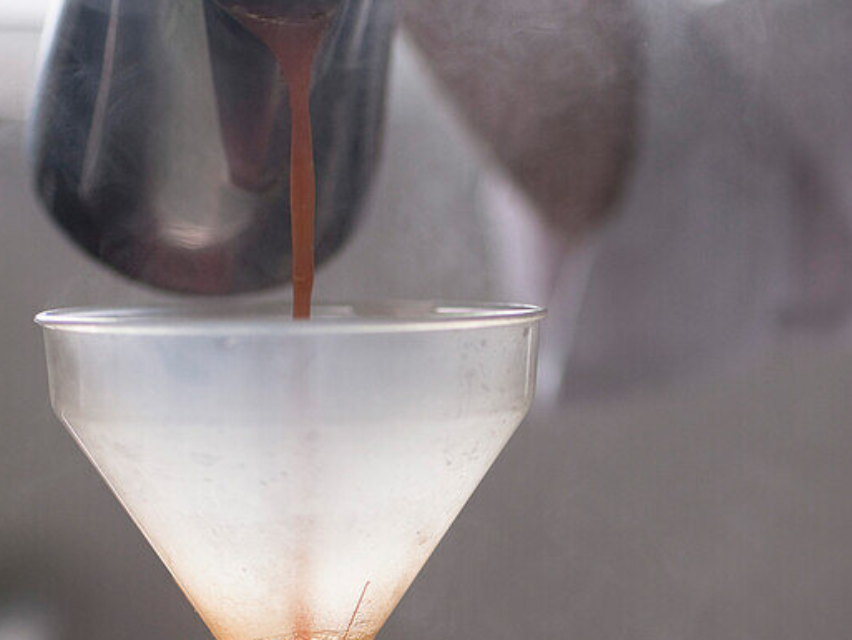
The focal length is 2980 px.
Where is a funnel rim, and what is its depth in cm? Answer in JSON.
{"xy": [288, 323], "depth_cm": 78.7}
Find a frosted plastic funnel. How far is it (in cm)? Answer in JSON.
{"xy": [294, 472], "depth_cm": 79.3}
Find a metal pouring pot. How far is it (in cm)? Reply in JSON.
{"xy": [205, 78], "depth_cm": 86.5}
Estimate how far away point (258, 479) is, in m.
0.794
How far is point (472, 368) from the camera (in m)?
0.803
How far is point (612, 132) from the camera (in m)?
0.945
